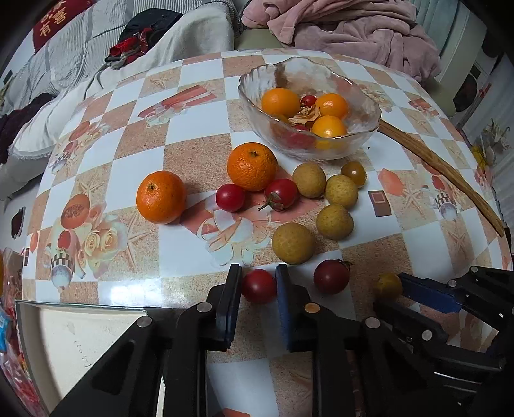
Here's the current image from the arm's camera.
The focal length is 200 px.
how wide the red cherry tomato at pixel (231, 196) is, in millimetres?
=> 20
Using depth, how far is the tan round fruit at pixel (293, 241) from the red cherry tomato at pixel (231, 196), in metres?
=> 0.052
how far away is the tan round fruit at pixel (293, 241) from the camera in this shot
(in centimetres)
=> 11.5
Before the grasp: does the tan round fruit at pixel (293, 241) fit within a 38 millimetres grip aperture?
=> Yes
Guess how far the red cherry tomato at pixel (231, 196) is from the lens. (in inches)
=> 5.3
